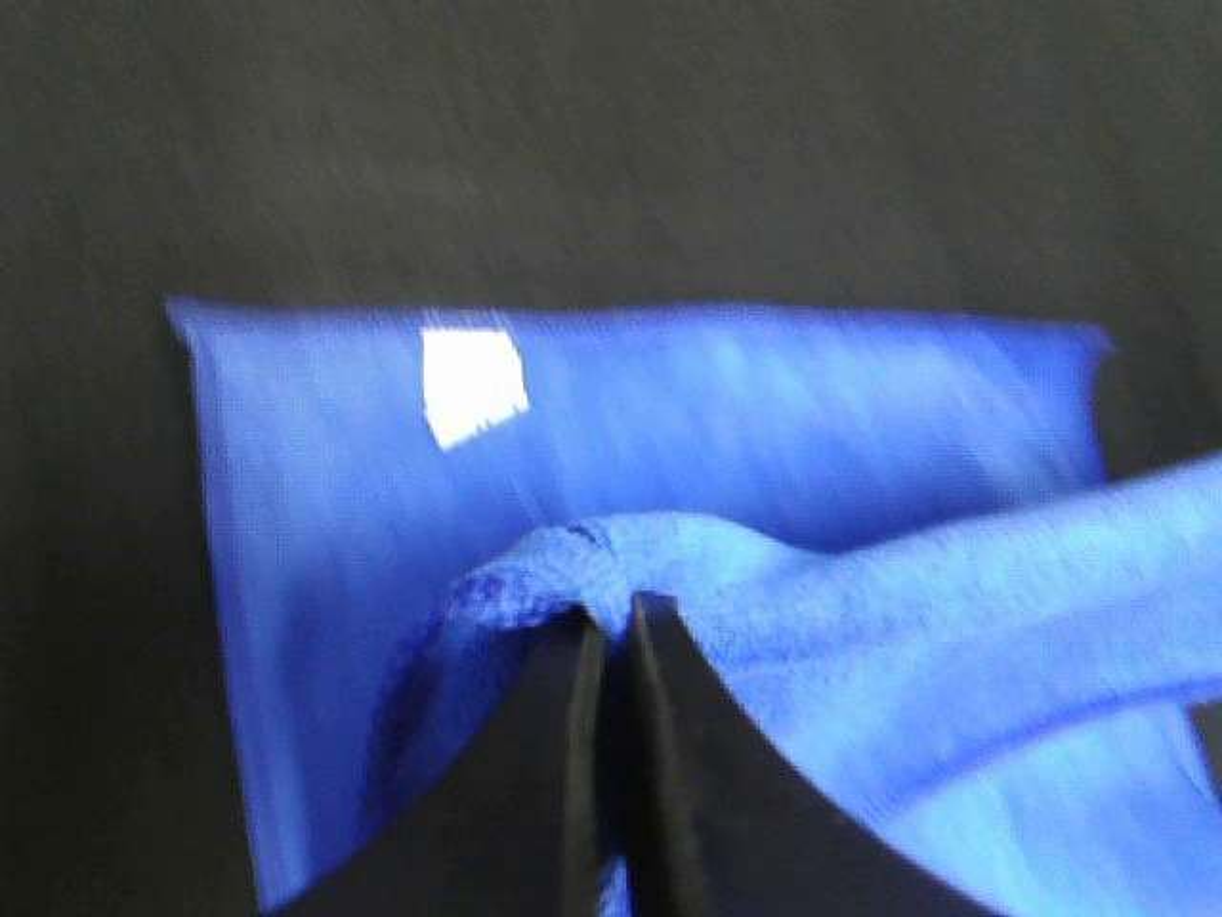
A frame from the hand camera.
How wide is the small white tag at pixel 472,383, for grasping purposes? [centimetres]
I'd say 2.8 centimetres.
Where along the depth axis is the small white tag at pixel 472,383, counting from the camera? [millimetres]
It's roughly 251 millimetres from the lens.
